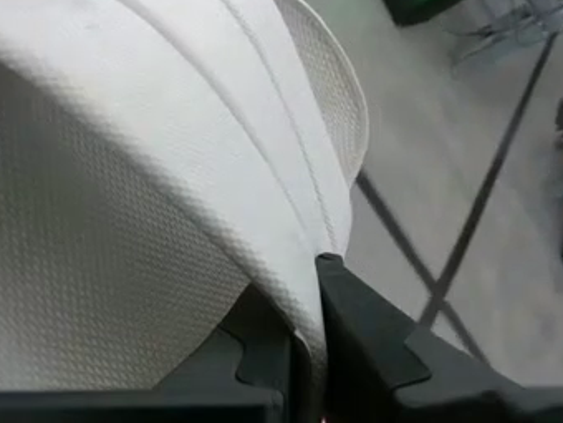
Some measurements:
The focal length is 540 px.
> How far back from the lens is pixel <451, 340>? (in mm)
~2153 millimetres
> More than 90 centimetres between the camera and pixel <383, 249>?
yes
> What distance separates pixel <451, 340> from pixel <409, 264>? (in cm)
~34.6 centimetres
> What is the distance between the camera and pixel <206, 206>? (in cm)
~8.0 centimetres
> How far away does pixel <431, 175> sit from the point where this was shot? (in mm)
~2410 millimetres
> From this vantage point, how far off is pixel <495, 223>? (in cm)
~269.5 centimetres
